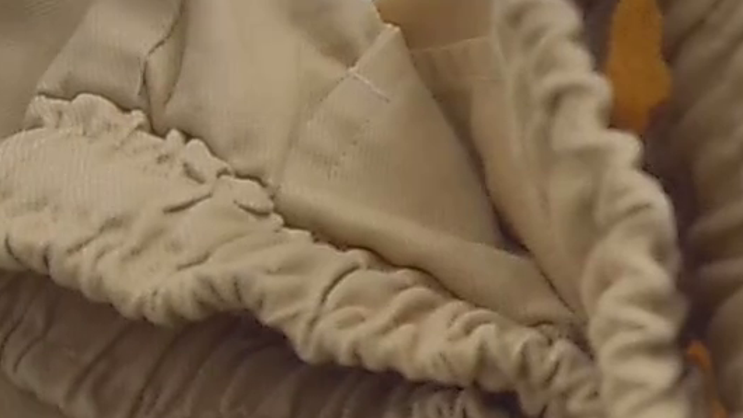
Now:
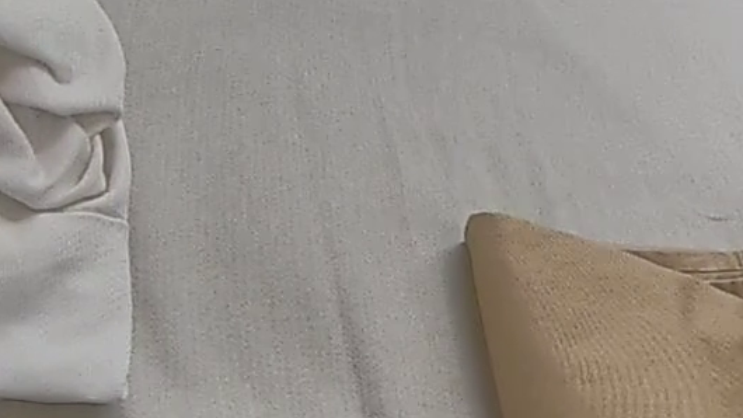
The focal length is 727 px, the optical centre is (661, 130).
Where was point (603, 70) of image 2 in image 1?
out of view
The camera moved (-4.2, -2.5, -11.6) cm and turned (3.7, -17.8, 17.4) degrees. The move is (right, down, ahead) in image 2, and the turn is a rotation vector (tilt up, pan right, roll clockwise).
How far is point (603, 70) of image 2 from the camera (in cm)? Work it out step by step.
Same point in image 1: out of view, so can't triangulate
Depth ~ 46.1 cm
